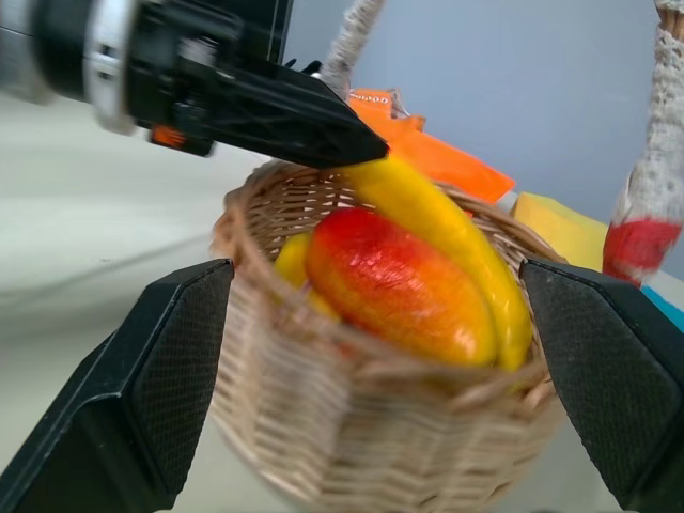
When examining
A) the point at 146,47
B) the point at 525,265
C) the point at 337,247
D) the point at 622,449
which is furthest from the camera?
the point at 337,247

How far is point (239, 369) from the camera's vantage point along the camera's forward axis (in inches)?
7.01

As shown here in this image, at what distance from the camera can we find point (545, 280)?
9.3 cm

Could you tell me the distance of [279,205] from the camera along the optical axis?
26.4cm

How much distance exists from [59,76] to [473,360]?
192 millimetres

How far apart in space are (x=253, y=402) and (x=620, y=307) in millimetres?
146

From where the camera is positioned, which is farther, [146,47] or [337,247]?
[337,247]

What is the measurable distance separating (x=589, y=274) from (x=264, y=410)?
136 millimetres

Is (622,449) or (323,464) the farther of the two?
(323,464)

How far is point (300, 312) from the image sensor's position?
146 mm

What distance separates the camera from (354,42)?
0.713 feet

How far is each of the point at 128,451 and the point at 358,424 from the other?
0.108 m

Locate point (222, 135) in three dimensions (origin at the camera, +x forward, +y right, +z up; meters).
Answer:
(0.161, -0.044, 0.046)

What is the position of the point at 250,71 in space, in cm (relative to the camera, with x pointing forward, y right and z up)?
(16.8, -3.4, 7.4)

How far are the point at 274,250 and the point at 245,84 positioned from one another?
13.3 centimetres

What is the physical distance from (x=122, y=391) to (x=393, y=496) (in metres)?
0.147

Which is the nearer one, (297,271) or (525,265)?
(525,265)

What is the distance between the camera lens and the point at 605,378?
0.232 feet

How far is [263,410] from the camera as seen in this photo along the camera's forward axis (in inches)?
6.92

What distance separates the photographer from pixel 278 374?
162 mm

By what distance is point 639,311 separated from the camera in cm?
6.9

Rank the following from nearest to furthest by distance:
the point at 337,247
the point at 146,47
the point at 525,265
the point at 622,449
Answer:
the point at 622,449
the point at 525,265
the point at 146,47
the point at 337,247

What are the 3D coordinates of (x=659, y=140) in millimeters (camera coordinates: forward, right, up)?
(137, 106, 38)
